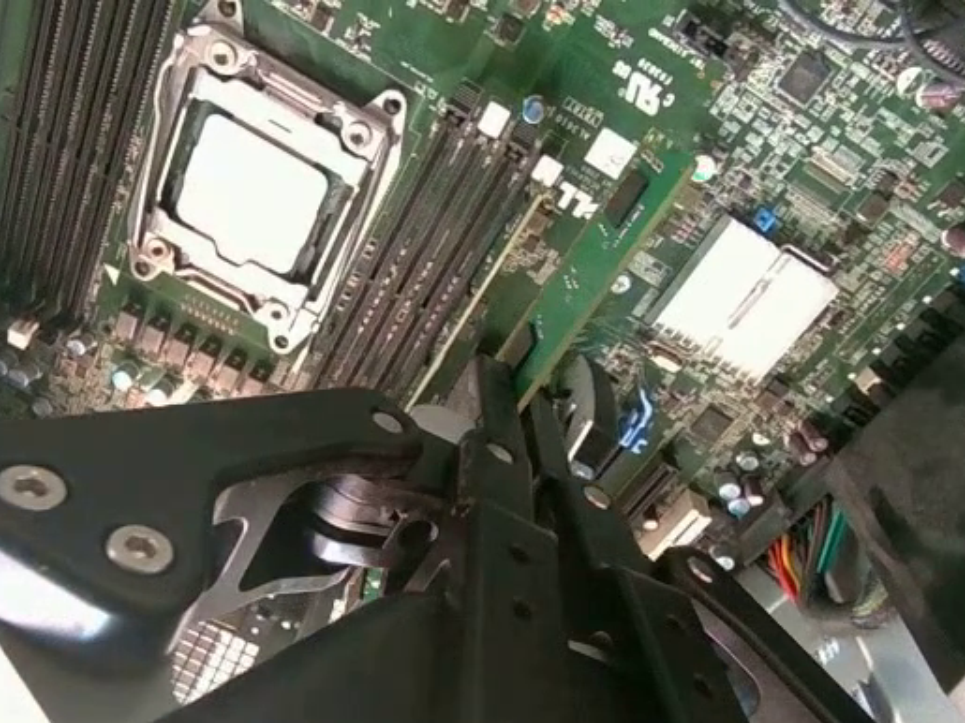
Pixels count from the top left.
grip width for the CPU socket (millimetres): 75
the CPU socket camera distance (millimetres): 239
